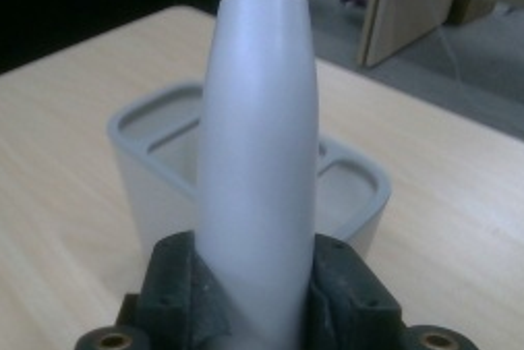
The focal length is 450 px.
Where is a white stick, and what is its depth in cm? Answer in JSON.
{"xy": [257, 172], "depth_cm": 8.2}
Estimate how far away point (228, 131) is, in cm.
8.2
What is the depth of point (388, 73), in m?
1.896
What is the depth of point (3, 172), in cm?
41.2
